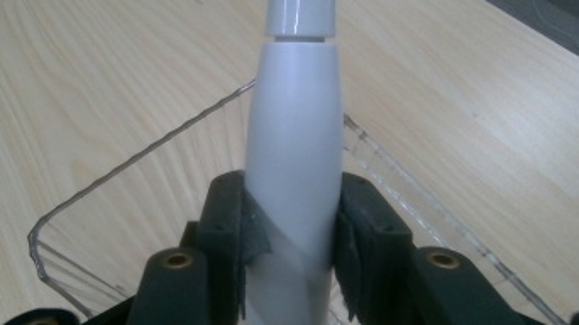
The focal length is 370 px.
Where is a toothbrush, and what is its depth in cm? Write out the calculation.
Location: (292, 175)
Edges: (246, 175), (340, 176)
Size in the image = √((340 - 246)² + (176 - 175)²) = 94 px
Physical size ≈ 2.3 cm
Distance from the camera = focal length · physical size / size in the image = 370 · 2.3 / 94 = 9.1 cm
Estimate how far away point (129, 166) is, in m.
0.231
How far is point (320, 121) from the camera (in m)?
0.083
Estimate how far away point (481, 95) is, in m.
0.260
